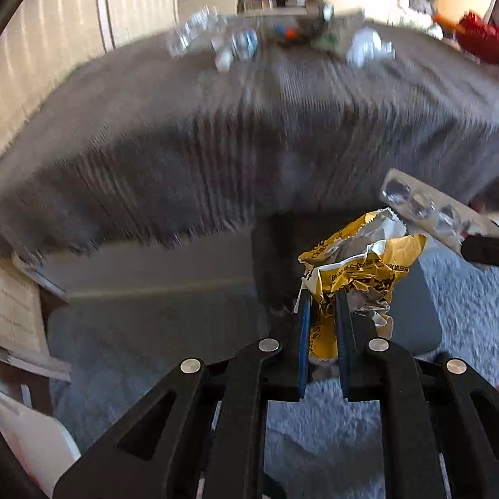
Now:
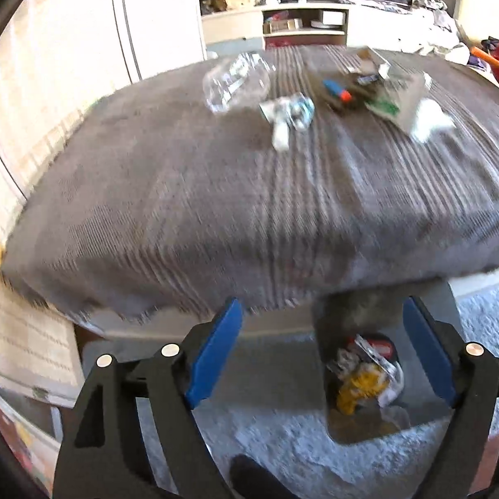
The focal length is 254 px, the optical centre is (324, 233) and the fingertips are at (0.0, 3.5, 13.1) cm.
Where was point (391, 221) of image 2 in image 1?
[312, 106]
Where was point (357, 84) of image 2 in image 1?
[304, 27]
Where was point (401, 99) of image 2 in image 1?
[340, 31]
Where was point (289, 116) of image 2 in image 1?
[234, 46]
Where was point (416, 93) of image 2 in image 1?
[354, 24]
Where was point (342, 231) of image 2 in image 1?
[262, 113]
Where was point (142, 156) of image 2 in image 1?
[106, 93]
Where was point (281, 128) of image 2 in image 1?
[225, 54]
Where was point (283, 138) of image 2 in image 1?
[226, 60]
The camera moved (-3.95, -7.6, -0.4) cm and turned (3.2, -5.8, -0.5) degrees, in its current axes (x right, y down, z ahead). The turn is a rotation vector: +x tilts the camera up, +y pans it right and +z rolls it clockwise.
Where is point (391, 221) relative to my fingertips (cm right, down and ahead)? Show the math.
Match in image 1: (312, 106)
Lens distortion: too large to triangulate
Depth ≈ 18.3 cm
Right of the camera ≈ 5.0 cm
Down from the camera ≈ -0.8 cm
From the fingertips = (right, down, depth) − fingertips = (5.0, -0.8, 18.3) − (0.0, 3.5, 13.1) = (5.0, -4.3, 5.2) cm
If I closed now, would that point be between the fingertips? no
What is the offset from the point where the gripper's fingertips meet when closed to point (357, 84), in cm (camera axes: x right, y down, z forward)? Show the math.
Match in image 1: (304, 27)
Lens distortion: too large to triangulate
Depth ≈ 27.2 cm
Right of the camera ≈ 4.0 cm
Down from the camera ≈ -18.4 cm
From the fingertips = (right, down, depth) − fingertips = (4.0, -18.4, 27.2) − (0.0, 3.5, 13.1) = (4.0, -21.9, 14.1) cm
If I closed now, would that point be between the fingertips? no
